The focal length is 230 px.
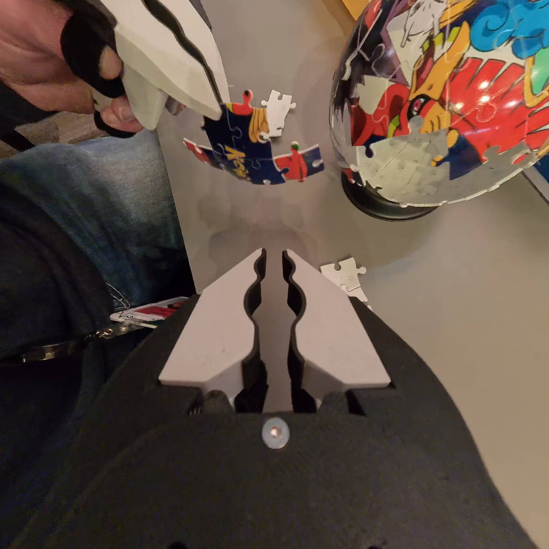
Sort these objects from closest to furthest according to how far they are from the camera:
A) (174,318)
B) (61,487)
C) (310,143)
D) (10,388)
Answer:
1. (61,487)
2. (174,318)
3. (10,388)
4. (310,143)

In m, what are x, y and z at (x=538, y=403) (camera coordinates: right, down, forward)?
(0.174, 0.085, 0.152)

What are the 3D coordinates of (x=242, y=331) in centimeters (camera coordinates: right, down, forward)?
(-1.1, 1.9, 7.9)

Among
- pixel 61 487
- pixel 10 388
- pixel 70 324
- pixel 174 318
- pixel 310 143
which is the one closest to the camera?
pixel 61 487

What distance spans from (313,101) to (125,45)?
0.616 feet

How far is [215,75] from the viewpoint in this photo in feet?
0.437

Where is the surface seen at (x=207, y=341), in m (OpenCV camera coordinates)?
(-0.022, 0.022, 0.075)

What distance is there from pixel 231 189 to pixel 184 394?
0.205 meters

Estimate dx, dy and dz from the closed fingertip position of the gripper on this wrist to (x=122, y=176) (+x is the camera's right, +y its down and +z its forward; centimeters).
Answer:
(-19.1, -10.7, 13.5)

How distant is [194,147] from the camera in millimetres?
180

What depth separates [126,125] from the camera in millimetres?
193

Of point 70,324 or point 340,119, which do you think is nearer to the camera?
point 340,119

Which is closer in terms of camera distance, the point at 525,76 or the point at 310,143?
the point at 525,76

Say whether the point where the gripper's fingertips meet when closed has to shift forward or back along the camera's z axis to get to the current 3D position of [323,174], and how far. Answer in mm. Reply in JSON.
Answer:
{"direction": "forward", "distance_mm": 67}

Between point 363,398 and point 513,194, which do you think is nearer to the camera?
point 363,398

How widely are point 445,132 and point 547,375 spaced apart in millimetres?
178

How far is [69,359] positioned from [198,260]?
122 millimetres

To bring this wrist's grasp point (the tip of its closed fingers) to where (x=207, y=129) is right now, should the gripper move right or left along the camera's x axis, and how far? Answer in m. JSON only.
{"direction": "left", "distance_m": 0.046}

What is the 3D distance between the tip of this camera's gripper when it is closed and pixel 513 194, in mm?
208

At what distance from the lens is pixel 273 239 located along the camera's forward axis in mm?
208

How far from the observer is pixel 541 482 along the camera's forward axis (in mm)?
142

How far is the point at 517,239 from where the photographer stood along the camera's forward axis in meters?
0.181

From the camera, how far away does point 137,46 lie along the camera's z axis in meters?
0.114

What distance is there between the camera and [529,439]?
0.148 m

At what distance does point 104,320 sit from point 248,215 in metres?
0.166

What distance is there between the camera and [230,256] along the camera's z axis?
209 millimetres

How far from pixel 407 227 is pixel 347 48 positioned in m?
0.131
